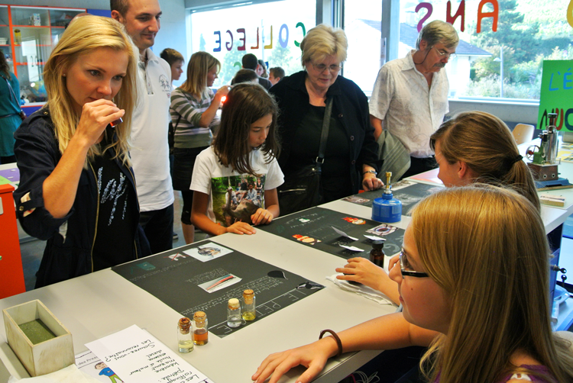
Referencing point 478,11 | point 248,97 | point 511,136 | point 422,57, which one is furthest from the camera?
point 478,11

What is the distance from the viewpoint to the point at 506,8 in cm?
472

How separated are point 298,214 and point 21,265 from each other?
159 cm

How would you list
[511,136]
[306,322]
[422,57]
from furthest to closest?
[422,57] > [511,136] > [306,322]

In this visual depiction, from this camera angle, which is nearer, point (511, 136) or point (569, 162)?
point (511, 136)

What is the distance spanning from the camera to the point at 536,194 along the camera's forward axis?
1434 mm

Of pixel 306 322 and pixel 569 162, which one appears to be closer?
pixel 306 322

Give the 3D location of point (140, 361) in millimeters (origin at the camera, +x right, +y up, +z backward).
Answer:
(-313, -365, -951)

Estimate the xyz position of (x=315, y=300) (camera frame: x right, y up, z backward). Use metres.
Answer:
(0.08, -0.31, -1.24)

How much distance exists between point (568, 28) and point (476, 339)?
480 centimetres

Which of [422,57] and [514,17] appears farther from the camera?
[514,17]

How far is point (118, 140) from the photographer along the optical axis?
1472 millimetres

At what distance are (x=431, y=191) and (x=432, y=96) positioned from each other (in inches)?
31.0

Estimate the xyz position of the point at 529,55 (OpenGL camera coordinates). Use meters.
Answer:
(2.60, 1.46, -4.72)

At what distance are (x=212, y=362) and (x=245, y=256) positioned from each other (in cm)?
57

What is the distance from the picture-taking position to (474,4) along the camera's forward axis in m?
4.89

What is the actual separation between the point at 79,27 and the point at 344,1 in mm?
5543

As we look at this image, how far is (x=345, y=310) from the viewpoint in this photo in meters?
1.20

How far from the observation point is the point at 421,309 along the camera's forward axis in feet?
2.70

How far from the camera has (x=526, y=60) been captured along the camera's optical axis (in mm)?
4762

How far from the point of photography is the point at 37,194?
1101mm

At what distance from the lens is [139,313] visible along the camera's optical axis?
114 cm

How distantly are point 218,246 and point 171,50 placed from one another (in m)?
3.15
